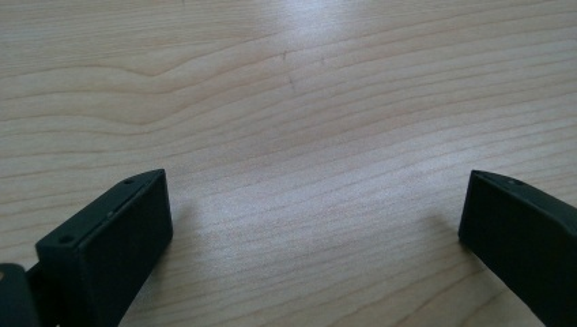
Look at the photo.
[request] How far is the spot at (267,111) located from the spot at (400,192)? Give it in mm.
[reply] roughly 58 mm
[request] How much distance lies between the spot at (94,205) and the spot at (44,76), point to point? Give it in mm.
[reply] roughly 97 mm
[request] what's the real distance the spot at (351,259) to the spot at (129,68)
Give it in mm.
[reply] roughly 119 mm
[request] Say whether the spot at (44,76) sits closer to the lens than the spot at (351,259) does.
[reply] nope
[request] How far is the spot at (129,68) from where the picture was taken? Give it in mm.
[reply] roughly 127 mm
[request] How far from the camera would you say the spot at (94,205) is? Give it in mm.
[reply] roughly 65 mm
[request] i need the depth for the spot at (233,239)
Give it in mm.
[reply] roughly 96 mm
